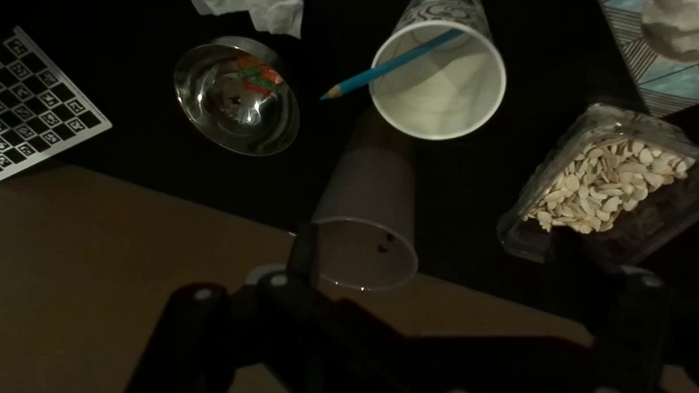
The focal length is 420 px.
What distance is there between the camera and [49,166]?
23.70 inches

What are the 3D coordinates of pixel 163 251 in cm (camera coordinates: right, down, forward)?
(-24.9, 7.3, 56.7)

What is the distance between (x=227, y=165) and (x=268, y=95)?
0.153 m

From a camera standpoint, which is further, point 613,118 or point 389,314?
point 389,314

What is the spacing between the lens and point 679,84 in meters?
0.357

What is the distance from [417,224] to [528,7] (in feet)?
0.981

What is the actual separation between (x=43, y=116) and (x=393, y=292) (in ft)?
1.666

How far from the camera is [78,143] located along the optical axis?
0.576 m

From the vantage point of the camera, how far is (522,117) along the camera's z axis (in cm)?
41.1

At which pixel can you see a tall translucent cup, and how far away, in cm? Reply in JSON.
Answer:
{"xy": [377, 199], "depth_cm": 32.2}

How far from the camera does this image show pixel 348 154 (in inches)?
15.12

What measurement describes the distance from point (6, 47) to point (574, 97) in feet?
1.925

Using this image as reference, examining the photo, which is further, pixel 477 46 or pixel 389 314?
pixel 389 314

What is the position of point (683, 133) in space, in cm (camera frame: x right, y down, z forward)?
(30.5, -5.7, 38.4)

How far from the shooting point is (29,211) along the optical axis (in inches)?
21.78

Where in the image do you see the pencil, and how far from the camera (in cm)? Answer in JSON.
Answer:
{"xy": [391, 65], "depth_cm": 27.9}

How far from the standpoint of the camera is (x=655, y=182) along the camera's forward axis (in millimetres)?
391

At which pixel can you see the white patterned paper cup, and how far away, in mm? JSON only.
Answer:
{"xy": [457, 104], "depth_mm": 316}

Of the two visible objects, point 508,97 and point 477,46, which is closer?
point 477,46

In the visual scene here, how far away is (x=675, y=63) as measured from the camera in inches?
13.52
